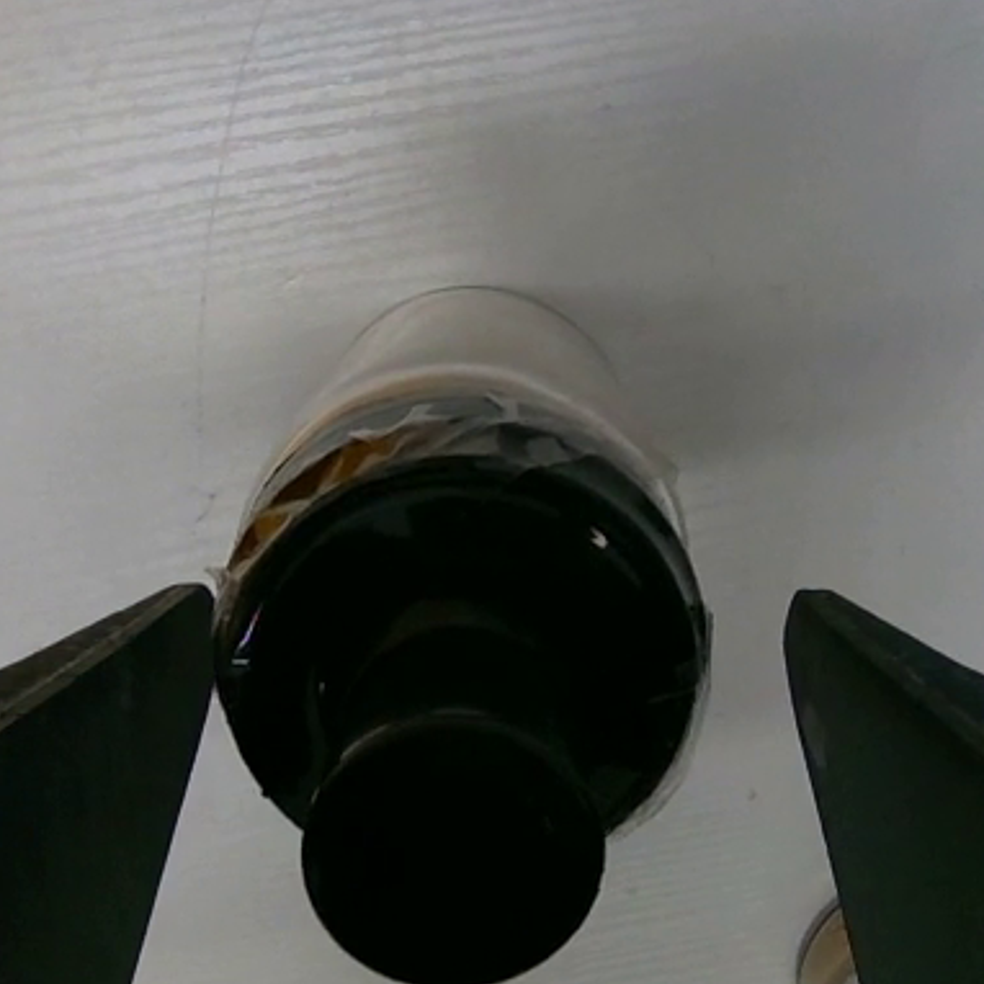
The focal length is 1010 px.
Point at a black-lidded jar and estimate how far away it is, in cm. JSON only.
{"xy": [464, 632], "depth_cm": 10.2}
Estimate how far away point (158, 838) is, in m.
0.13
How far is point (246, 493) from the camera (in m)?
0.21
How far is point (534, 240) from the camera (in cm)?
20.1
